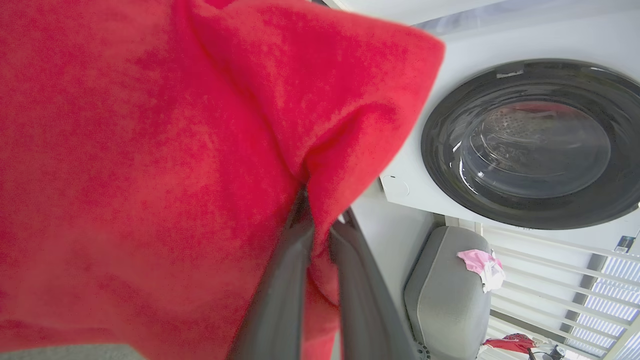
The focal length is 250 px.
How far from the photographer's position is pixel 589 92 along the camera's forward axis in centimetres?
39.0

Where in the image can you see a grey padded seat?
[445,299]
